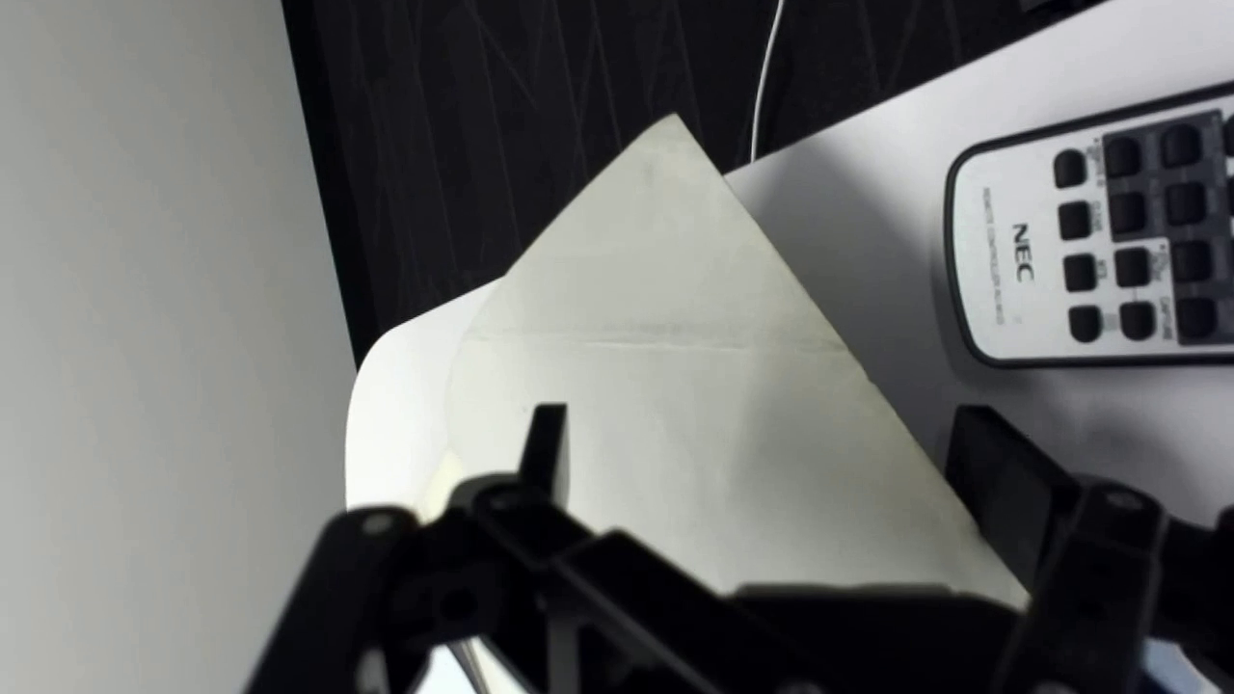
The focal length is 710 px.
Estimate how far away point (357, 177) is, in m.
2.110
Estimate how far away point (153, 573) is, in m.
1.808
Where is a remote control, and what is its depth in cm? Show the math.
Location: (1090, 200)
Edge pixels: (1088, 118), (1092, 365)
Span in pixels = sqrt((1092 - 1088)^2 + (365 - 118)^2) = 247 px
Physical span: about 4.8 cm
Depth = focal length * physical span / span in pixels = 710 * 4.8 / 247 = 13.8 cm
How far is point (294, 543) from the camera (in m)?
2.082
